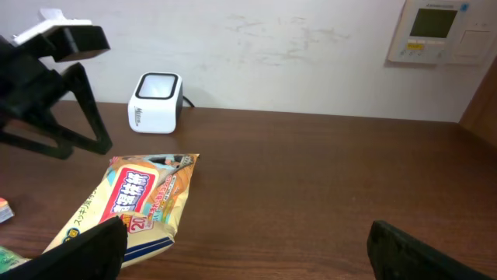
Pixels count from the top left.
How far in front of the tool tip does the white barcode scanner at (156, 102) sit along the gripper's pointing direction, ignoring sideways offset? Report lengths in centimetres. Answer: approx. 39.0 cm
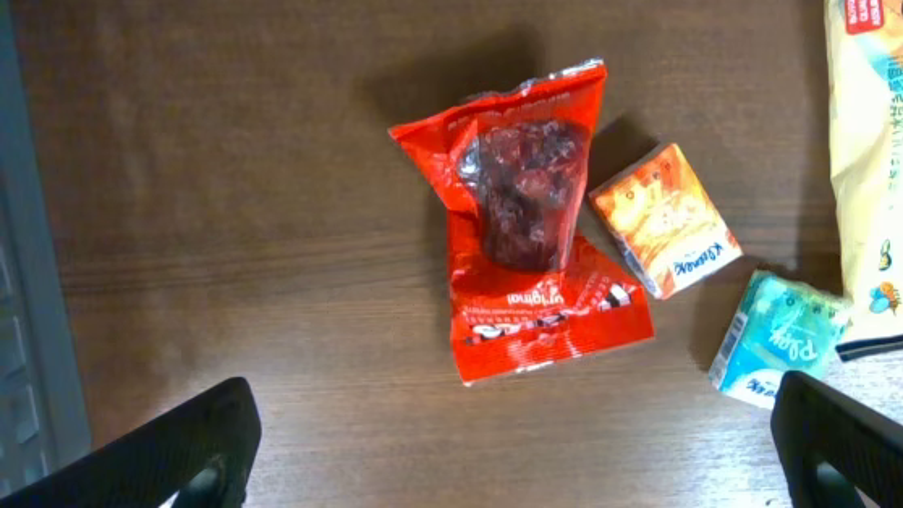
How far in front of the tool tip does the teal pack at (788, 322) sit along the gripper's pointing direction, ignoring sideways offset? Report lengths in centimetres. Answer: approx. 17.0 cm
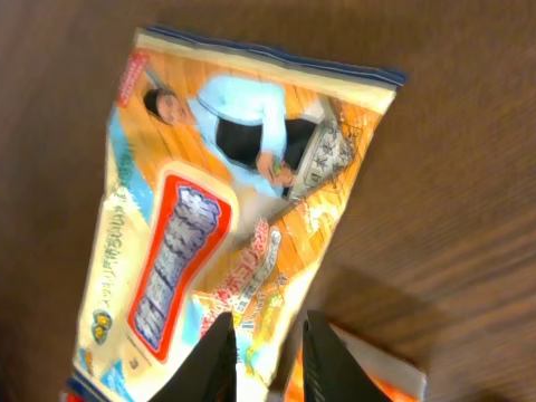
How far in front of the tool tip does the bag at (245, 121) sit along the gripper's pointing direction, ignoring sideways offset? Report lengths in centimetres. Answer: approx. 7.8 cm
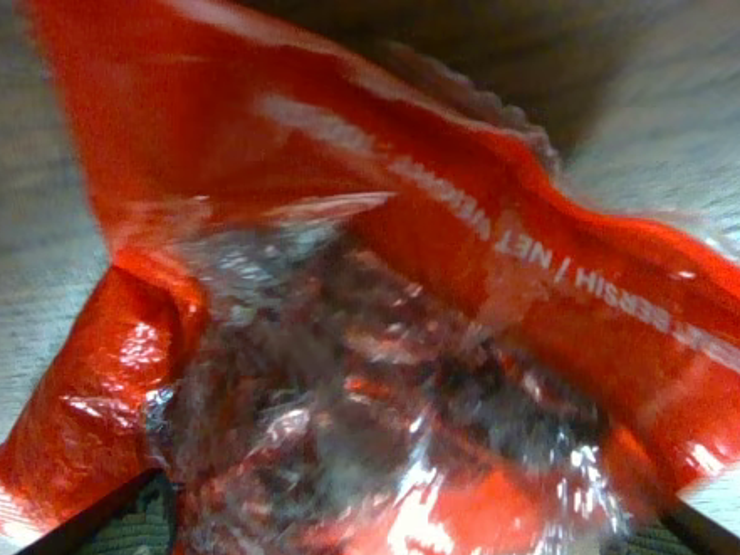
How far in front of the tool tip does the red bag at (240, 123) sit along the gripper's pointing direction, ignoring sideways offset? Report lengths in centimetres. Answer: approx. 1.3 cm
